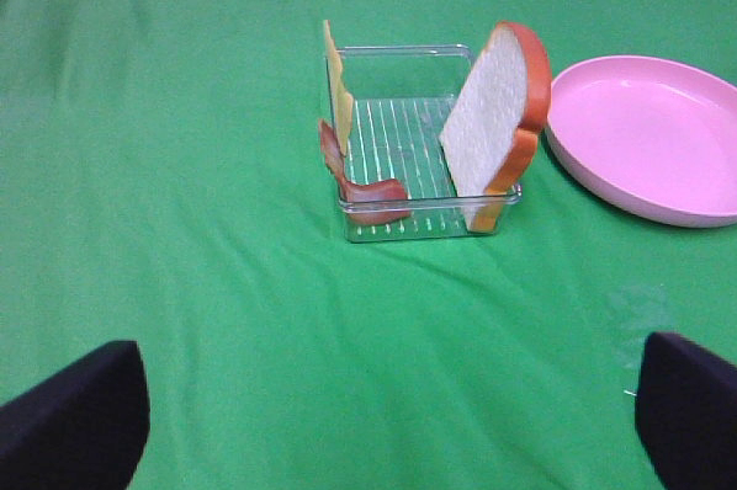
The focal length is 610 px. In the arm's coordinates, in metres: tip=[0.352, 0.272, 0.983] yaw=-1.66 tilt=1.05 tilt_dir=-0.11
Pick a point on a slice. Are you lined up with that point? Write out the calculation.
Slice: at (497, 120)
Going straight down, the gripper lands: below the picture
Error right in the picture ≈ 0.086 m
Error up in the picture ≈ 0.276 m
Picture right, in the arm's axes = (cos(yaw), sin(yaw)) = (cos(-1.66), sin(-1.66)) = (-0.089, -0.996)
Picture up, in the arm's axes = (-sin(yaw), cos(yaw)) = (0.996, -0.089)
Move = error right × picture right + error up × picture up = 0.086 × (-0.089, -0.996) + 0.276 × (0.996, -0.089) = (0.267, -0.110) m
Goal = tip + move = (0.352, 0.272) + (0.267, -0.110) = (0.619, 0.162) m
Length of the move = √(0.267² + (-0.110)²) = 0.289 m
Lined up (within 0.02 m)? 0.289 ≥ 0.02, so no
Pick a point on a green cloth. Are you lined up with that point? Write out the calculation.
Green cloth: at (396, 390)
Going straight down, the gripper lands: below the picture
Error right in the picture ≈ 0.019 m
Error up in the picture ≈ 0.108 m
Picture right, in the arm's axes = (cos(yaw), sin(yaw)) = (cos(-1.66), sin(-1.66)) = (-0.089, -0.996)
Picture up, in the arm's axes = (-sin(yaw), cos(yaw)) = (0.996, -0.089)
Move = error right × picture right + error up × picture up = 0.019 × (-0.089, -0.996) + 0.108 × (0.996, -0.089) = (0.106, -0.029) m
Goal = tip + move = (0.352, 0.272) + (0.106, -0.029) = (0.458, 0.243) m
Length of the move = √(0.106² + (-0.029)²) = 0.110 m
Lined up (within 0.02 m)? 0.110 ≥ 0.02, so no
